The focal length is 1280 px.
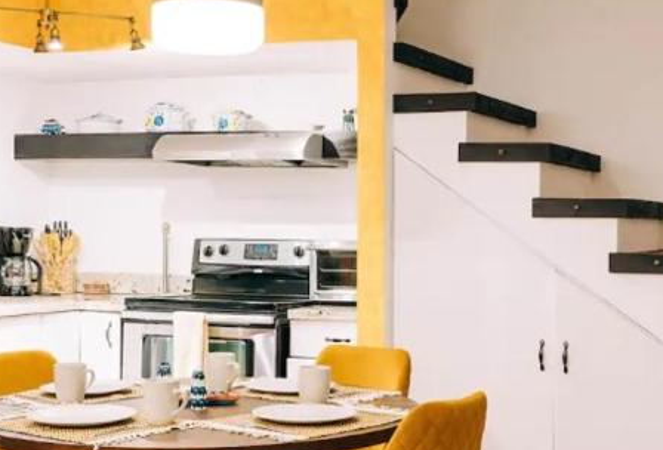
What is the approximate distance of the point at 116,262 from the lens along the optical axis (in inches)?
268

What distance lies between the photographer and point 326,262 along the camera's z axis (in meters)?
5.92

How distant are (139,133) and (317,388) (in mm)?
2996

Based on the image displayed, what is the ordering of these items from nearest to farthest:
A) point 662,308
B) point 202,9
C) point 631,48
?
point 202,9 < point 662,308 < point 631,48

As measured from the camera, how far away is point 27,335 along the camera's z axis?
5.86m

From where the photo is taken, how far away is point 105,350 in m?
6.17

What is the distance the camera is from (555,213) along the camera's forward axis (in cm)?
503

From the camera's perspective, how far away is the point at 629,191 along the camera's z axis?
230 inches

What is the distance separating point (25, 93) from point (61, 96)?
0.61ft

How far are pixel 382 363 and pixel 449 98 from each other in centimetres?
142

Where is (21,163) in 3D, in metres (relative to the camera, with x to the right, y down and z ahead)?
(-1.65, -0.32, 6.83)

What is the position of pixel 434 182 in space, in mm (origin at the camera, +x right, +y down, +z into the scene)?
(419, -170, 5254)

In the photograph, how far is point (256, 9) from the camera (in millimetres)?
3348

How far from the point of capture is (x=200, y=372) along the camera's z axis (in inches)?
143

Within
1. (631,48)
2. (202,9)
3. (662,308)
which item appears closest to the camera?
(202,9)

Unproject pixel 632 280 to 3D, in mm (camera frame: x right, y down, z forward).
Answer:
(1153, 214, 4906)

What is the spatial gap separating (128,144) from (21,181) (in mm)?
788

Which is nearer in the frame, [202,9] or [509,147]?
[202,9]

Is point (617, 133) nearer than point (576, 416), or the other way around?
point (576, 416)

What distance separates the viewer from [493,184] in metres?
5.15

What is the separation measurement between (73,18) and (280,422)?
3265 millimetres

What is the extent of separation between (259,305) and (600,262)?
157 centimetres
